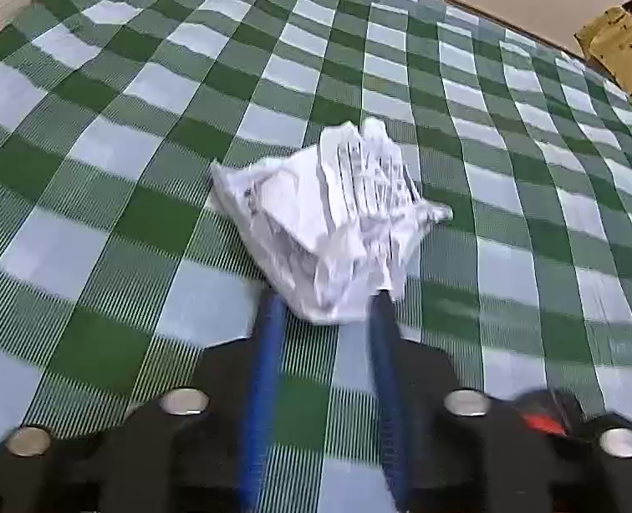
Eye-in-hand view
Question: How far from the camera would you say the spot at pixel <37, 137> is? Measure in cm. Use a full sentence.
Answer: The camera is separated from the spot at pixel <37, 137> by 18.8 centimeters.

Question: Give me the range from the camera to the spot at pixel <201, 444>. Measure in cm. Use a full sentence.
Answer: From the lens, the spot at pixel <201, 444> is about 7.4 centimeters away.

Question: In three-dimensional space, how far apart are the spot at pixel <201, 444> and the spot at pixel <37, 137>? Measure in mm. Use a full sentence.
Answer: The distance separating the spot at pixel <201, 444> and the spot at pixel <37, 137> is roughly 168 millimeters.

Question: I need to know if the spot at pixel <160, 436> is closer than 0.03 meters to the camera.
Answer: no

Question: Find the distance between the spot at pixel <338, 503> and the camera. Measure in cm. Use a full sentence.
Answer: The range from the camera to the spot at pixel <338, 503> is 14.4 centimeters.

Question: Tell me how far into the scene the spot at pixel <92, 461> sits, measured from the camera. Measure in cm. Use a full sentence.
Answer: The range from the camera to the spot at pixel <92, 461> is 6.9 centimeters.

